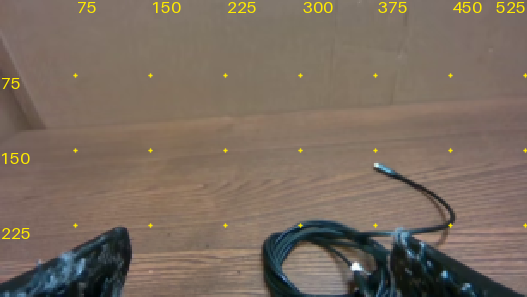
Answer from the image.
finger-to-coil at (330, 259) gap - 210 mm.
